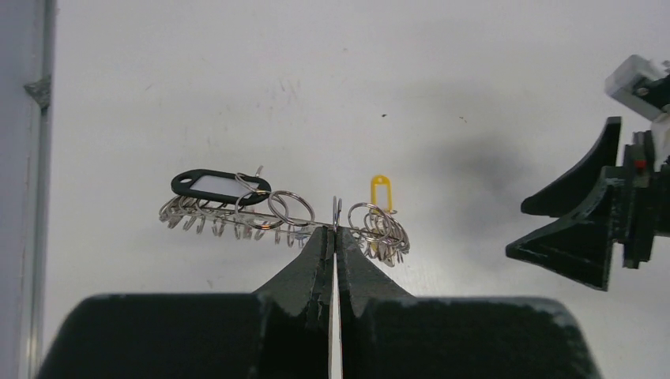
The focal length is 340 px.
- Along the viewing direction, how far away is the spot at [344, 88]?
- The camera sees the spot at [344, 88] at a depth of 0.460 meters.
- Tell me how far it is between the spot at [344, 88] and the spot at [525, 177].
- Measured in 3D, the distance from the spot at [344, 88] to the spot at [525, 177] is 0.261 meters.
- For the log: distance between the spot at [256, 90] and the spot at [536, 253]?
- The Euclidean distance from the spot at [256, 90] to the spot at [536, 253] measures 0.372 meters.
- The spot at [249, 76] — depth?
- The distance from the camera to the spot at [249, 76] is 0.457 meters.
